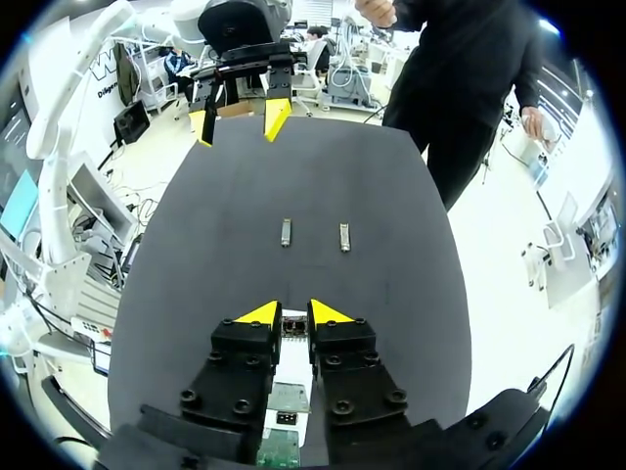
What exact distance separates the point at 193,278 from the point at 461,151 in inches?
32.10

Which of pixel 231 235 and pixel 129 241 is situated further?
pixel 129 241

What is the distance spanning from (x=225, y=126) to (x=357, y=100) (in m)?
2.102

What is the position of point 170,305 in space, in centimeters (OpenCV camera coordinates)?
(-22.6, 13.1, 28.8)

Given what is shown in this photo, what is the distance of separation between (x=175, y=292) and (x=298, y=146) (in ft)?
1.426

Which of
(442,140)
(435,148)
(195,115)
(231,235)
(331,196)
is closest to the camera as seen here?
(195,115)

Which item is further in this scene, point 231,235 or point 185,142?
point 185,142

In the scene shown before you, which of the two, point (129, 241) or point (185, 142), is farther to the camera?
point (185, 142)

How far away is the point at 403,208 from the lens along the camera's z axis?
395 millimetres

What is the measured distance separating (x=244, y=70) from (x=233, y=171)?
297 mm

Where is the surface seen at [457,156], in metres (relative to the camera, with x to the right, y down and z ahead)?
(0.525, -0.246, 0.521)

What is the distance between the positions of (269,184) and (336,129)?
0.929ft

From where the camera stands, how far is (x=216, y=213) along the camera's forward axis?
1.281ft

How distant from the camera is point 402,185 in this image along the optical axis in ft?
1.406

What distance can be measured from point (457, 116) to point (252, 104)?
97.32 inches

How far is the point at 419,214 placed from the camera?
38.5 cm

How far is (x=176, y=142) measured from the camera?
6.343 feet

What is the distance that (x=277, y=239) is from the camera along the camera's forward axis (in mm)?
360

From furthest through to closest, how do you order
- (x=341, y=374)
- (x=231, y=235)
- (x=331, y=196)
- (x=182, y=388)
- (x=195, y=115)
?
(x=331, y=196) → (x=231, y=235) → (x=182, y=388) → (x=195, y=115) → (x=341, y=374)

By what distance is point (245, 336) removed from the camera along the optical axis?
0.084 m

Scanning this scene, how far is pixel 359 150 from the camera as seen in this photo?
0.494 metres

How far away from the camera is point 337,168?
1.487ft

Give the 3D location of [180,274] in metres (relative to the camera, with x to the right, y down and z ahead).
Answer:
(-0.217, 0.082, 0.320)
